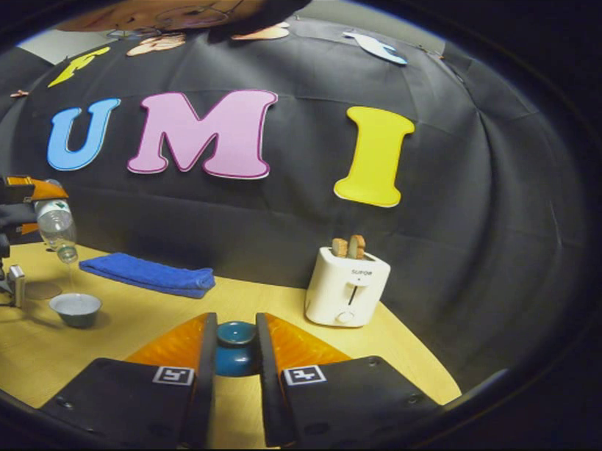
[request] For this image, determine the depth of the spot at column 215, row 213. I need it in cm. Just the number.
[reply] 50.8
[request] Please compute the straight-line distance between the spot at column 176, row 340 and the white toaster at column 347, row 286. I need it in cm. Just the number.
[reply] 30.0
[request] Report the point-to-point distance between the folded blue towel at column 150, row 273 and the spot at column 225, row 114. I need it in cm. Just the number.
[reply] 48.7
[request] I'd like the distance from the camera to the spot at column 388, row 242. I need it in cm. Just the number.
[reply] 55.7
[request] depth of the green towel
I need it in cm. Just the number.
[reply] not in frame
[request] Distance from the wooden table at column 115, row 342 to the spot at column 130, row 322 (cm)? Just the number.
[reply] 6.6
